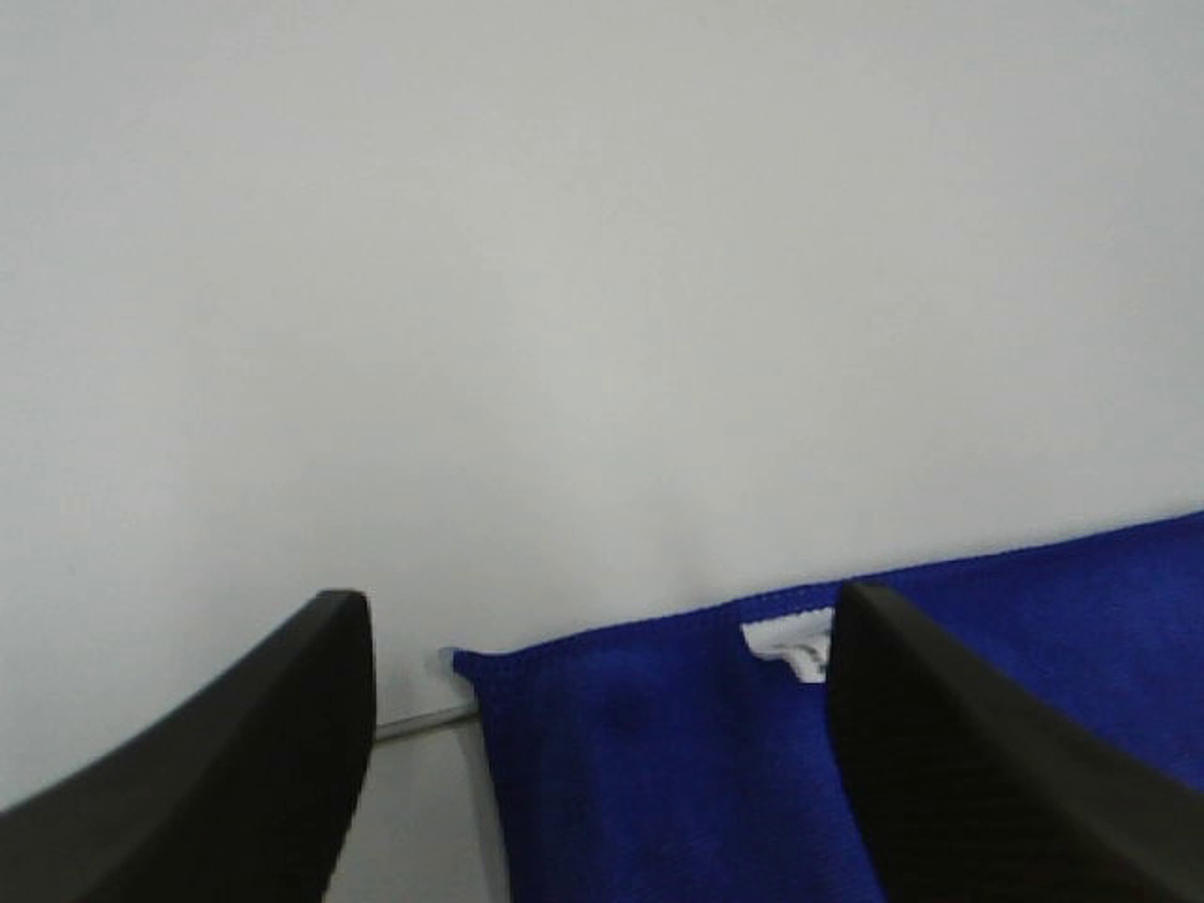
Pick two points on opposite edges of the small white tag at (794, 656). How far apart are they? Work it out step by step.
True size: about 1.4 cm
Opposite edges: (786, 616), (799, 681)
Size in pixels = sqrt((799 - 786)^2 + (681 - 616)^2) = 66 px
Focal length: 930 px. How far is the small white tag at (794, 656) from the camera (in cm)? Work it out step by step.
Distance = focal length * true size / size in pixels = 930 * 1.4 / 66 = 19.7 cm
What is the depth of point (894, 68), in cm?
35.6
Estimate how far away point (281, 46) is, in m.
0.292
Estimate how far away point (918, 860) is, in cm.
9.5
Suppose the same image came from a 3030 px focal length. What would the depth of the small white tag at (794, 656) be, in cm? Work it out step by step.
Distance = focal length * true size / size in pixels = 3030 * 1.4 / 66 = 64.3 cm
